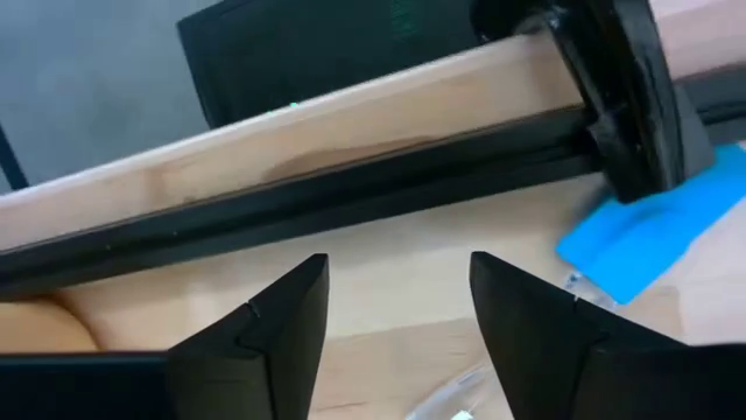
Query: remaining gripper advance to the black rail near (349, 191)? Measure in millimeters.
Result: Around 27mm forward.
